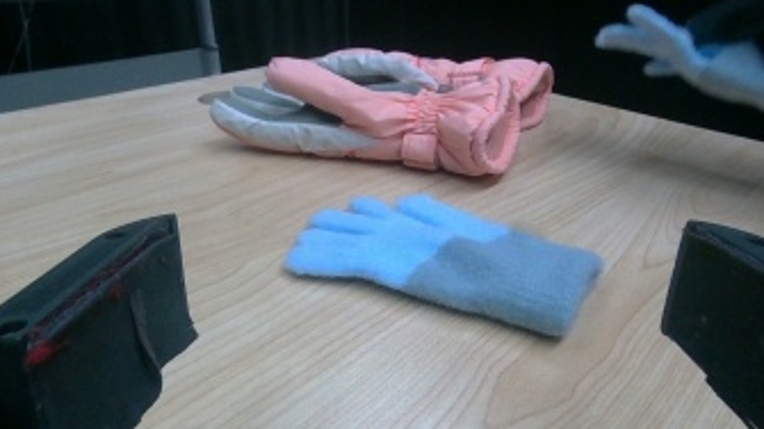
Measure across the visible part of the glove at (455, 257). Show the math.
Real size ~ 13.2 cm
Opposite edges: (312, 223), (587, 289)
Apparent size = sqrt((587 - 312)**2 + (289 - 223)**2) = 283 px
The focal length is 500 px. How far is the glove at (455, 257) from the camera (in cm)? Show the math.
Depth = focal length * real size / apparent size = 500 * 13.2 / 283 = 23.3 cm
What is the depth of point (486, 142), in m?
0.294
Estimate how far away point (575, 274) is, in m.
0.200
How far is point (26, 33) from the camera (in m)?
1.749
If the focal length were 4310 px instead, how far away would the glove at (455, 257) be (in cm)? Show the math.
Depth = focal length * real size / apparent size = 4310 * 13.2 / 283 = 201.0 cm
